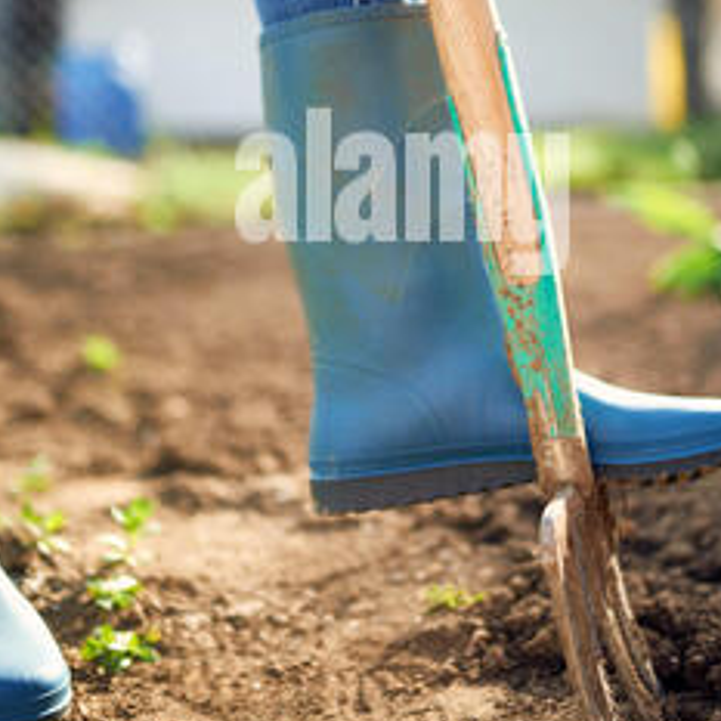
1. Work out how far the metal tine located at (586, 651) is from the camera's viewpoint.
Somewhere near 102.5cm.
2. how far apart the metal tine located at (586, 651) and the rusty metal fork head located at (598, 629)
5.2cm
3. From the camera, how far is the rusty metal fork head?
Roughly 107.5cm from the viewpoint.
